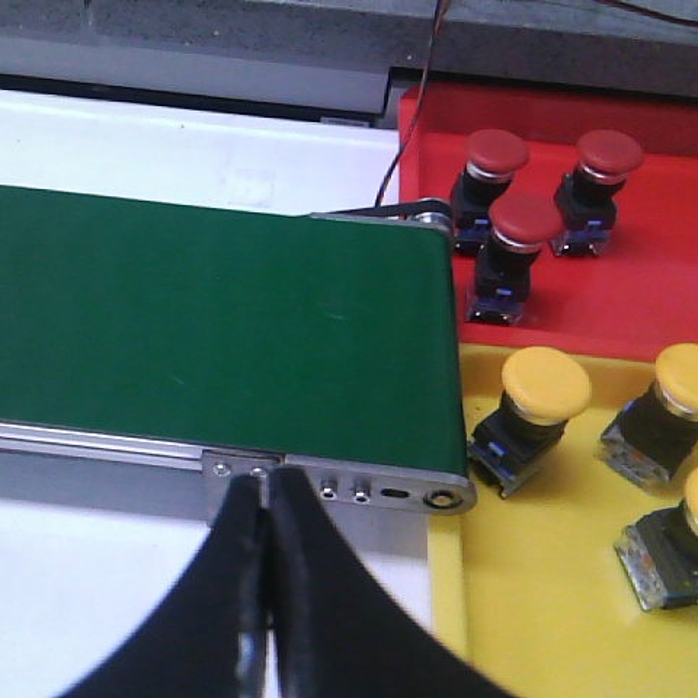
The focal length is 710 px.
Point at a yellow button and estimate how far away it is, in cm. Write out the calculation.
Position in the image: (546, 384)
Endpoints: (524, 349), (569, 417)
Size in the image = √((569 − 524)² + (417 − 349)²) = 82 px
True size ≈ 3.6 cm
Depth = focal length × true size ÷ size in the image = 710 × 3.6 ÷ 82 = 31.2 cm
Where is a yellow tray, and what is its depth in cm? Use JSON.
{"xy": [535, 604], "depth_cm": 32.6}
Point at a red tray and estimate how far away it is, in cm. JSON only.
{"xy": [655, 291], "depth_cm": 45.3}
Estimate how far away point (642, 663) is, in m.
0.31
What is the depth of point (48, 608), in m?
0.32
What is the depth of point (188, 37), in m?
0.52
